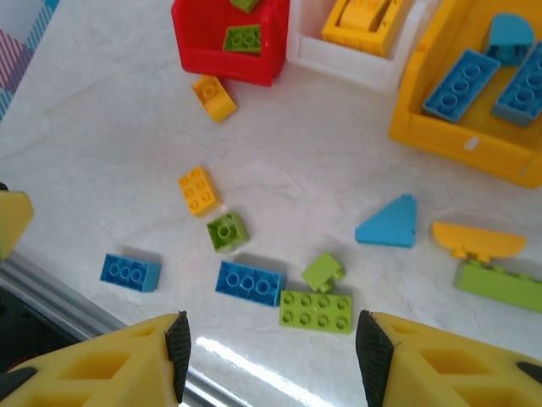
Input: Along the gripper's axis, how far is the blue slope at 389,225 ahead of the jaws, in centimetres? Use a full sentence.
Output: The gripper's remaining advance to be level with the blue slope at 389,225 is 17 centimetres.
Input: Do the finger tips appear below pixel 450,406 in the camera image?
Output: No.
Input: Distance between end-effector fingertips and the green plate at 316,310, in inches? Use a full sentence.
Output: Right now, the green plate at 316,310 is 8 inches from the gripper tips.
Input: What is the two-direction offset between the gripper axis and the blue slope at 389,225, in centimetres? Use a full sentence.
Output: In the gripper's own frame, pointing the fingers straight at the blue slope at 389,225 calls for a shift of 10 centimetres right and 6 centimetres down.
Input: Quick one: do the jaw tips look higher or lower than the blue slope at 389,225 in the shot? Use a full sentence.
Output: In the shot, the jaw tips appear lower than the blue slope at 389,225.
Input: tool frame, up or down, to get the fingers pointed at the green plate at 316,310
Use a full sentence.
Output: To aim directly at the green plate at 316,310, the end effector must shift, in its own frame, down.
